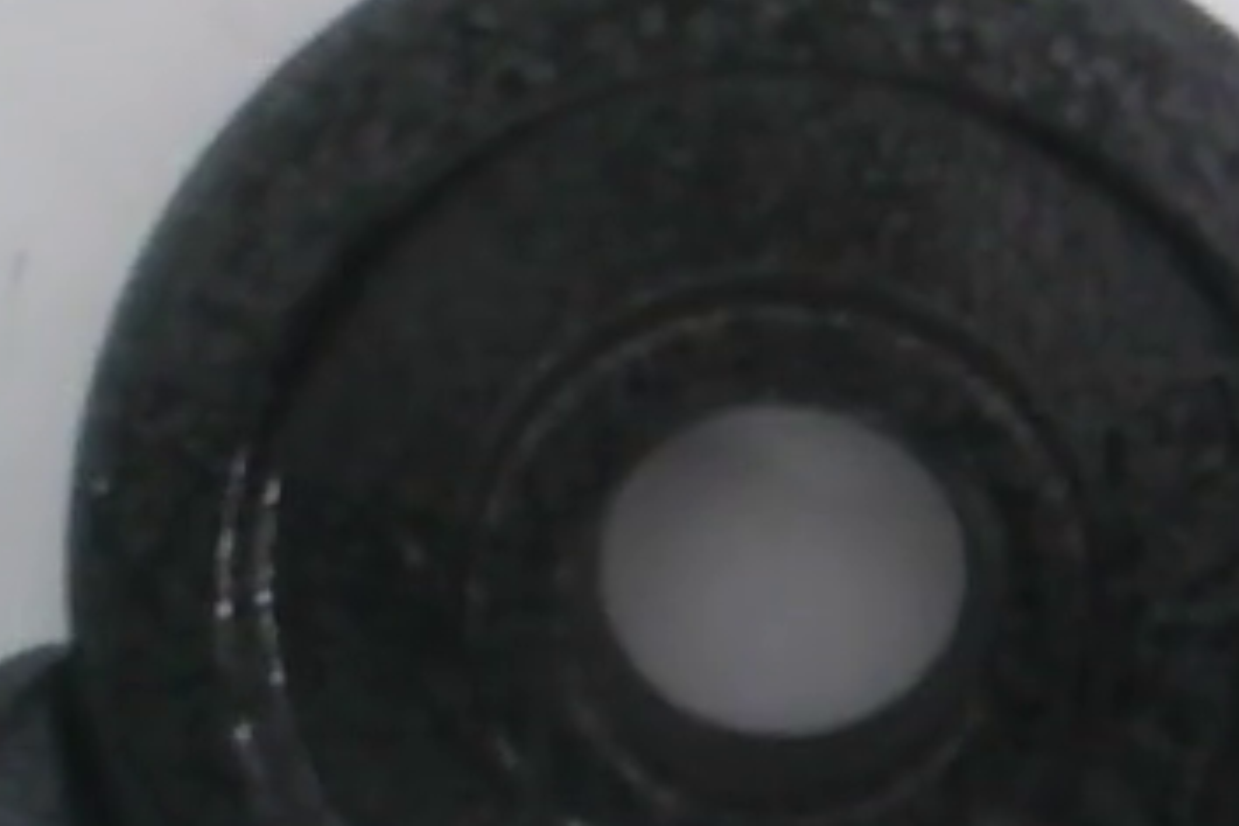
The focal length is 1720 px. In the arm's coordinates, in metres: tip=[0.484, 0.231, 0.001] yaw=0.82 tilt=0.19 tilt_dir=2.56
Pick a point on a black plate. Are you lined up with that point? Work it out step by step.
Black plate: at (775, 138)
Going straight down, the gripper lands at: (826, 758)
Gap right in the image ≈ -0.003 m
Gap up in the image ≈ 0.045 m
Image right, in the arm's axes = (cos(yaw), sin(yaw)) = (cos(0.82), sin(0.82)) = (0.682, 0.731)
Image up, in the arm's axes = (-sin(yaw), cos(yaw)) = (-0.731, 0.682)
Move = gap right × image right + gap up × image up = -0.003 × (0.682, 0.731) + 0.045 × (-0.731, 0.682) = (-0.035, 0.028) m
Goal = tip + move = (0.484, 0.231) + (-0.035, 0.028) = (0.449, 0.259) m
Length of the move = √((-0.035)² + 0.028²) = 0.045 m
Lined up (within 0.02 m)? 0.045 ≥ 0.02, so no
